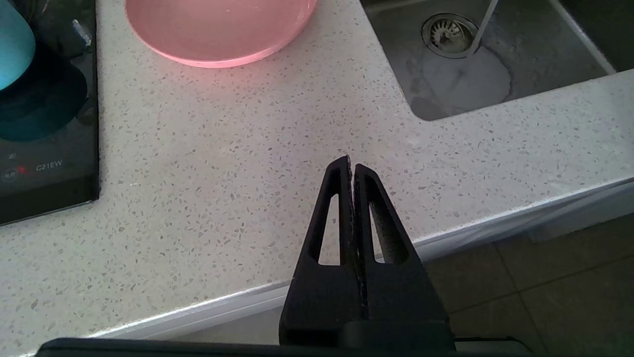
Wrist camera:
Query: So how far is the spot at x=1, y=105 from the spot at x=582, y=26 in cm?
Result: 88.5
Query: The spot at x=380, y=282 and the spot at x=1, y=105: which is further from the camera?
Result: spot at x=1, y=105
Query: What is the depth value of the spot at x=582, y=26 in cm?
Result: 60.3
Query: camera to the spot at x=81, y=69 distance pls
I need it in cm.
Result: 31.6
Query: From the camera, how far is the spot at x=487, y=163 in cm?
Result: 28.2
